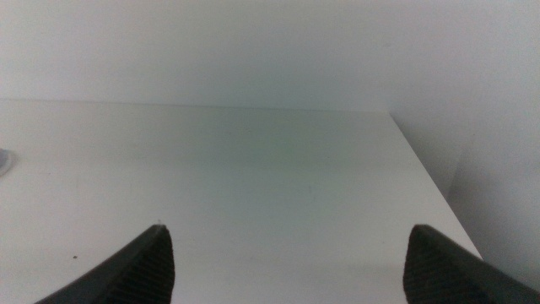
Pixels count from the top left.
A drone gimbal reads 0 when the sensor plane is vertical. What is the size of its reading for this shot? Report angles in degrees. 28 deg.
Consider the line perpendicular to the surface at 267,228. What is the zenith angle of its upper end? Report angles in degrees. 0 deg.
